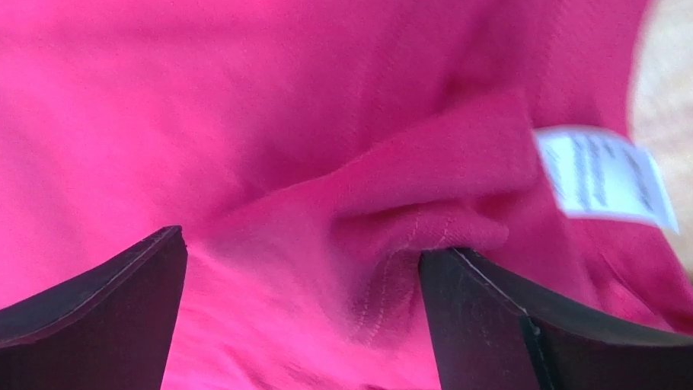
Prompt: The pink cloth at pixel (268,78) is the destination. Which way should the white label be pushed: left or right? Format: JSON
Response: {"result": "left"}

Prompt: In this photo, which way must the pink cloth at pixel (268,78) travel vertically to reach the white label: up or down? Format: JSON
Response: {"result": "down"}

